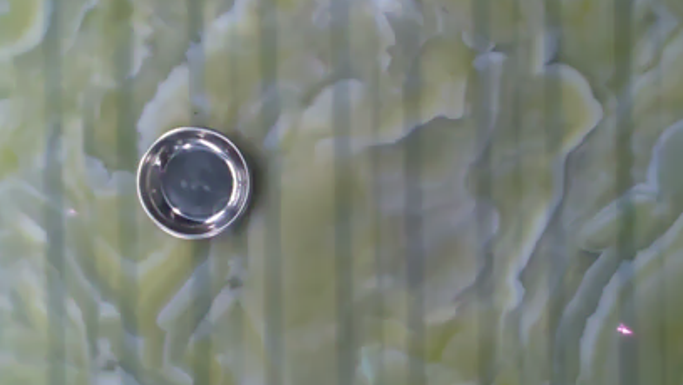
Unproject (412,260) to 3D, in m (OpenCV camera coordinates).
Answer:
(0.040, 0.038, 0.423)

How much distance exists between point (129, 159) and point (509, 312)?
0.229m

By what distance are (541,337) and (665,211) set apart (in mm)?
100

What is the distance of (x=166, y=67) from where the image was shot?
0.439 meters

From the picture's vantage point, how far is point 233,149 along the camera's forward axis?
43.1cm

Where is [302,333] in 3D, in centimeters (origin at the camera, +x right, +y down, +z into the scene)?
(-2.2, 8.0, 42.6)

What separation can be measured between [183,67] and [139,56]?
0.97 inches

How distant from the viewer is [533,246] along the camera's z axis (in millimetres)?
417

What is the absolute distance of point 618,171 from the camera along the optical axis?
0.415m

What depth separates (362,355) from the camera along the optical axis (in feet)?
1.387

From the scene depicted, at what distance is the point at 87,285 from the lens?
438mm

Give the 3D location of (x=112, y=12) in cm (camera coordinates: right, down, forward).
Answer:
(-12.6, -10.0, 44.3)

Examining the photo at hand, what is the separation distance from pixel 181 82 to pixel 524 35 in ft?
0.638

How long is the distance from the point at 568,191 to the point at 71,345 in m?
0.291

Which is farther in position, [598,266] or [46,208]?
[46,208]

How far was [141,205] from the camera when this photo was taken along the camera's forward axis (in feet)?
1.434

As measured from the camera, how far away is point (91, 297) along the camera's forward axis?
437mm

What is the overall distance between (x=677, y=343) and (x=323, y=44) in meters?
0.261

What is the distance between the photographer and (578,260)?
0.414 m

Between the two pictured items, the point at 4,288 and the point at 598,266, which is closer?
the point at 598,266
